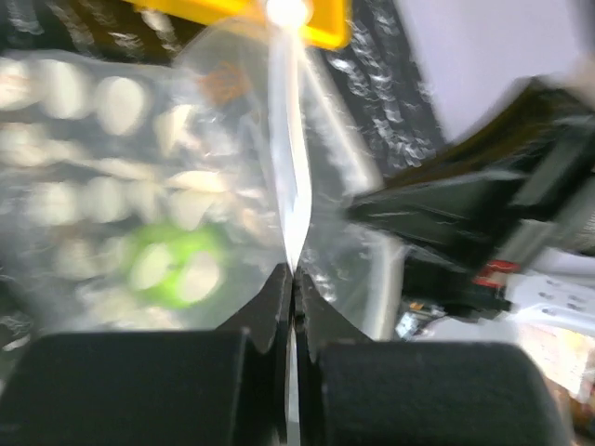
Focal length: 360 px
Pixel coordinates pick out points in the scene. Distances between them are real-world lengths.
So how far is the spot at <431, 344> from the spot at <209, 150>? Roughly 347mm.
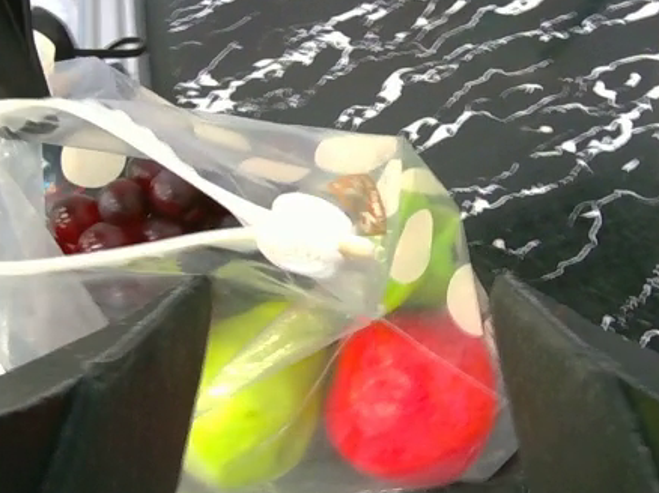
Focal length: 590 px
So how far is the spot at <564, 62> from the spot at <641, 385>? Roughly 380mm.
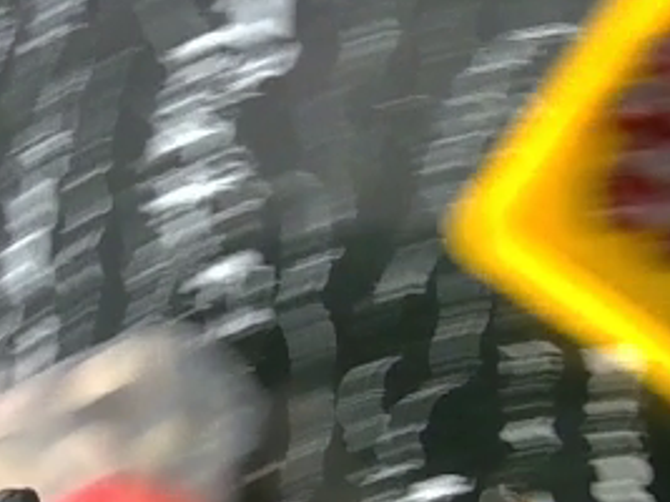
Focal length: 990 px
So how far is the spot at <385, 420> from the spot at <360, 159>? Roughly 127mm.
